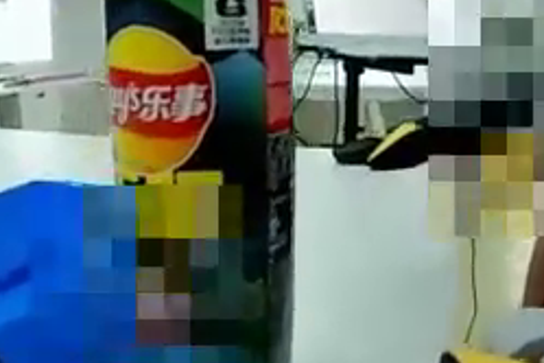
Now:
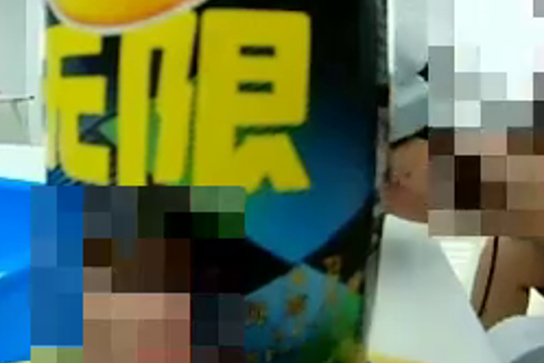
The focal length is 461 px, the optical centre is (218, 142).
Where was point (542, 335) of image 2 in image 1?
out of view
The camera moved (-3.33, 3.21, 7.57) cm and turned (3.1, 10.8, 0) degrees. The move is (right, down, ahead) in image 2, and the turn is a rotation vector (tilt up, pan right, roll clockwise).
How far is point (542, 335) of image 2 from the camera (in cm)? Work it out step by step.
Match in image 1: out of view, so can't triangulate
Depth by eye ≈ 30.2 cm
